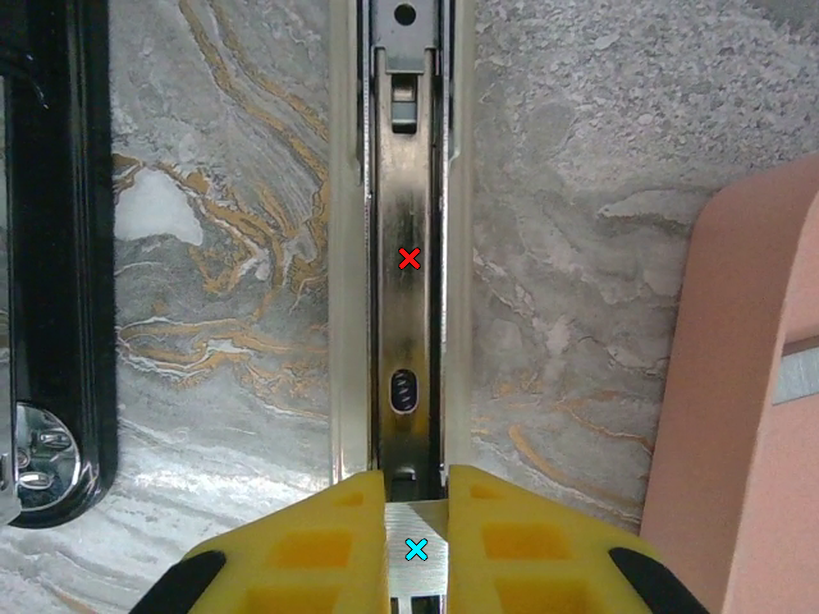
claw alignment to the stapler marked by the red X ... 0 cm left, then 4 cm up
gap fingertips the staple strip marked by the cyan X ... 1 cm
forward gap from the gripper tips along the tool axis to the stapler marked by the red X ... 2 cm
